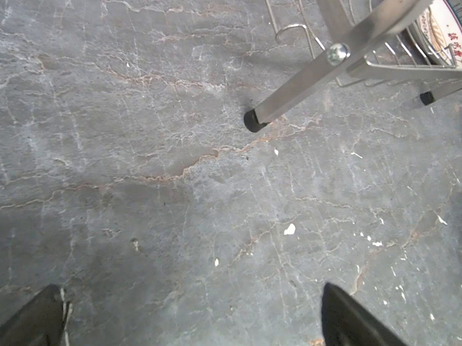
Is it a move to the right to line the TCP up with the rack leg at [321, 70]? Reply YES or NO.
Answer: YES
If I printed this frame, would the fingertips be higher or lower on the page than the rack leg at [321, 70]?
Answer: lower
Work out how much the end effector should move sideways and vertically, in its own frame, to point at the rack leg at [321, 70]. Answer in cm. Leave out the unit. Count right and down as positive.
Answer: (7.1, -5.1)
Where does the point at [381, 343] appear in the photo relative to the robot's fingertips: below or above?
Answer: below
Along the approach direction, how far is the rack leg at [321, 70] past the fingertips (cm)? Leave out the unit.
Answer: 8.8
